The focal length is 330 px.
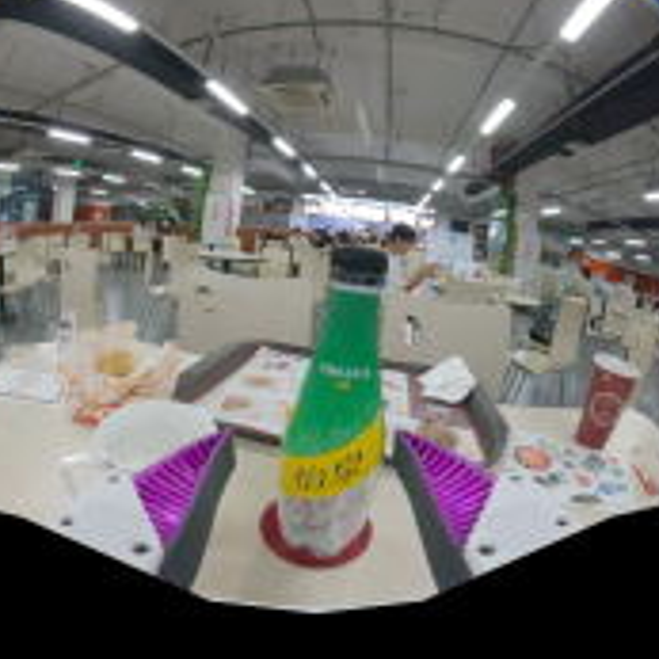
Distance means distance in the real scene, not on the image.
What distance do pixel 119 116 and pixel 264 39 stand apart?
12.368ft

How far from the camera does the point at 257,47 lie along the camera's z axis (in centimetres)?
306.9

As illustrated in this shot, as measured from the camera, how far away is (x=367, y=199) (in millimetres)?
7169

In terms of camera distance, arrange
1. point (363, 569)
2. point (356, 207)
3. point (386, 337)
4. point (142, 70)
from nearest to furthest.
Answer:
1. point (363, 569)
2. point (386, 337)
3. point (142, 70)
4. point (356, 207)

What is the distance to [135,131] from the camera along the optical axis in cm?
525.5

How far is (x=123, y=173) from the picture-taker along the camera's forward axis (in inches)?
243.78

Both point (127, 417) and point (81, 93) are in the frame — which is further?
point (81, 93)

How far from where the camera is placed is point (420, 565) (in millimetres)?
199

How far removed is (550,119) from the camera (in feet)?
11.29

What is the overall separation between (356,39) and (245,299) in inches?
156.81

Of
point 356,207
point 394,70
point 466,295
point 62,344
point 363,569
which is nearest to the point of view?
point 363,569

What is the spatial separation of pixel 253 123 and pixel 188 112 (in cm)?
145.3

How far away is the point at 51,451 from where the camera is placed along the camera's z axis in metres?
0.23

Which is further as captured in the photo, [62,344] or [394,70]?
[394,70]

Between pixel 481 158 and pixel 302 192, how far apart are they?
4.23 metres

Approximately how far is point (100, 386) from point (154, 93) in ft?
19.55

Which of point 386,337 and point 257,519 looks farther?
point 386,337

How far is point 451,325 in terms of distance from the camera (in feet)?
2.45

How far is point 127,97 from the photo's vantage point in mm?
3819

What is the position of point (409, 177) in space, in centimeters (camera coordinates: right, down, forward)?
(189.8, -352.9, 704.8)

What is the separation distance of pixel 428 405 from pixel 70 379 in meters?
0.49

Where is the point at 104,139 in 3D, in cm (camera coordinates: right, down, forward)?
(-442.0, -369.1, 457.3)

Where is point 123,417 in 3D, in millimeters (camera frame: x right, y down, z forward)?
(-154, 69, 210)
